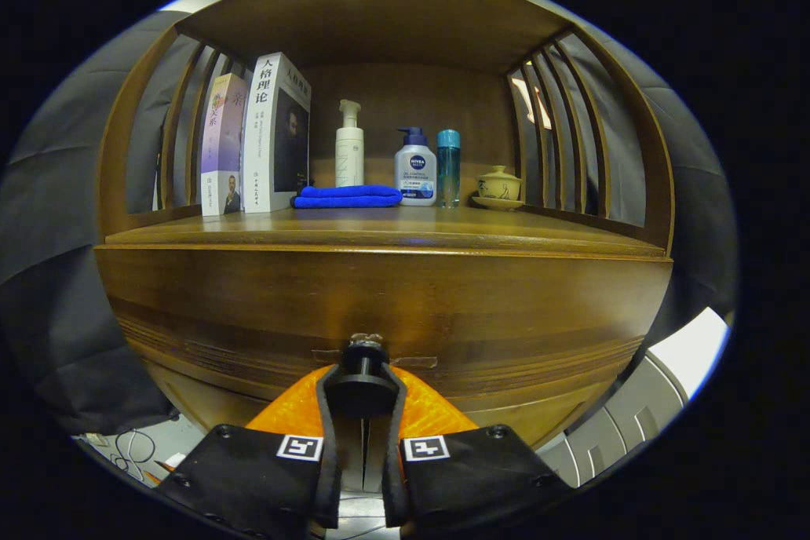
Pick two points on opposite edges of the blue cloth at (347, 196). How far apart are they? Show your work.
Real size: about 14.4 cm
Edges: (295, 197), (401, 195)
Size in pixels = sqrt((401 - 295)^2 + (197 - 195)^2) = 106 px
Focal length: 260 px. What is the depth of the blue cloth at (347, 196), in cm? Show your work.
Distance = focal length * real size / size in pixels = 260 * 14.4 / 106 = 35.3 cm
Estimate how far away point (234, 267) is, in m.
0.139
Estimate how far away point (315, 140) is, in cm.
47.8
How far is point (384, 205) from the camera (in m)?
0.335
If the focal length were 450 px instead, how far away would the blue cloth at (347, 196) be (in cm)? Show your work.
Distance = focal length * real size / size in pixels = 450 * 14.4 / 106 = 61.1 cm
